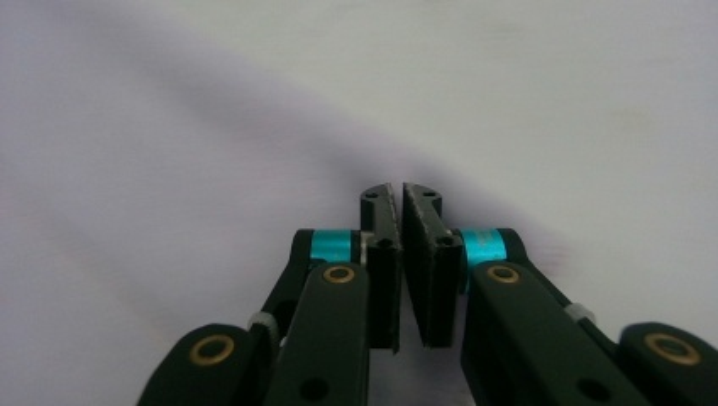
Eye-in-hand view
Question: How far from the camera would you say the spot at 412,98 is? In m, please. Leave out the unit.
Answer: 0.141

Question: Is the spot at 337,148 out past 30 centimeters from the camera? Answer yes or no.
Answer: No.

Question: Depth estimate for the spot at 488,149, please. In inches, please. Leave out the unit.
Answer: 5.1

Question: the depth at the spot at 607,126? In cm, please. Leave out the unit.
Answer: 13.2

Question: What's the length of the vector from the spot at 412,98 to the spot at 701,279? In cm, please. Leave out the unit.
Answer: 10.7

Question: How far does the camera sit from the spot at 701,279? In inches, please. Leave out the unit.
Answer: 4.2

